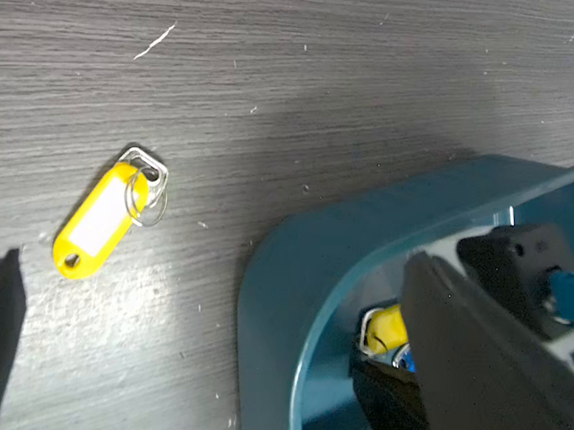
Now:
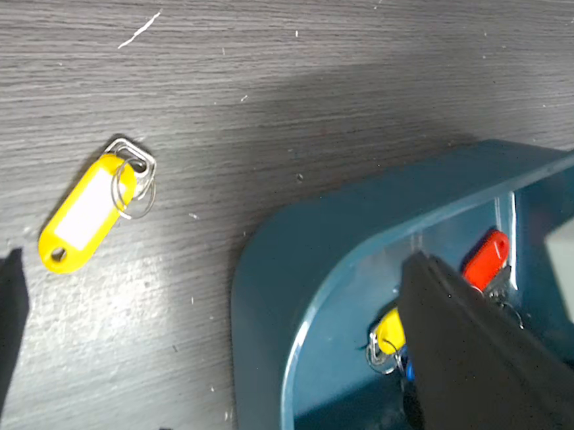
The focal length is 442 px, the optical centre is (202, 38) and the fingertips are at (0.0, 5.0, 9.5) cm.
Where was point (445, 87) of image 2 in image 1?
[447, 102]
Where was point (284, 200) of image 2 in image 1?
[290, 210]
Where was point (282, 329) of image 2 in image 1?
[290, 336]
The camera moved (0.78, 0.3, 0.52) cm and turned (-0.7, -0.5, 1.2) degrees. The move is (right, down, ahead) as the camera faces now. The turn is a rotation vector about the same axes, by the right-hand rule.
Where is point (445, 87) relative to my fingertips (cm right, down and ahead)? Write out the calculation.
Match in image 1: (447, 102)
Lens distortion: small
With the camera's turn undone = (447, 102) rotated by (0.7, 0.5, -1.2) degrees = (453, 92)
Shift in x = 453 − 445 = 8 px, too small to triangulate
Estimated depth ≈ 27.9 cm
Right of the camera = (x − centre x) × depth / focal length = (445 − 202) × 27.9 / 442 = 15.3 cm
Down from the camera = (y − centre y) × depth / focal length = (87 − 38) × 27.9 / 442 = 3.1 cm
From the fingertips = (right, down, depth) − fingertips = (15.3, 3.1, 27.9) − (0.0, 5.0, 9.5) = (15.3, -1.9, 18.4) cm
Is that point where the fingertips would close? no
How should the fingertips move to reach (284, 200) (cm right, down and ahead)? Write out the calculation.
Match in image 1: (290, 210)
Lens distortion: small
With the camera's turn undone = (290, 210) rotated by (0.7, 0.5, -1.2) degrees = (297, 202)
Shift in x = 297 − 284 = 13 px
Pixels from centre = 297 − 202 = 95 px
Depth = (focal length × move right − pixels from centre × move ahead) / shift = (442 × 0.78 − 95 × 0.52) / 13 = (344.76 − 49.4) / 13 = 295.36 / 13 = 22.7 cm
Right of the camera ≈ 4.2 cm
Down from the camera ≈ 7.8 cm
From the fingertips = (right, down, depth) − fingertips = (4.2, 7.8, 22.7) − (0.0, 5.0, 9.5) = (4.2, 2.8, 13.2) cm
Is that point where the fingertips would close? no
